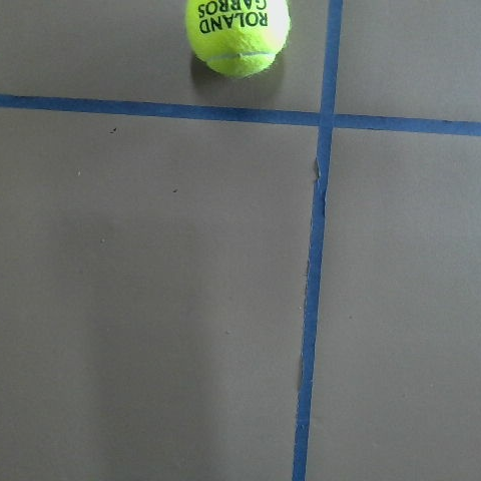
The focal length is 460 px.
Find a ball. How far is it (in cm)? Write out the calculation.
Location: (238, 34)
Endpoints: (187, 38), (287, 38)
Span in pixels = 287 − 187 = 100 px
Physical span ≈ 6.6 cm
Depth = focal length × physical span ÷ span in pixels = 460 × 6.6 ÷ 100 = 30.4 cm
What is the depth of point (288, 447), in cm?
36.3
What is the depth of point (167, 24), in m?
0.349
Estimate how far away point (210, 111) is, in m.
0.351
